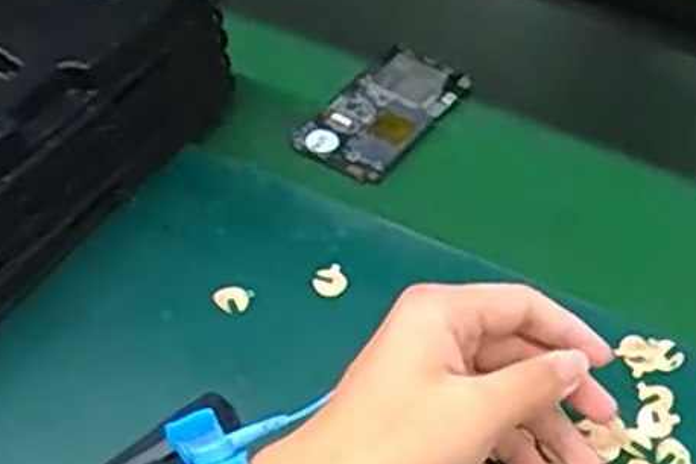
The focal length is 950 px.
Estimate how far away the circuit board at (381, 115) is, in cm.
61.1
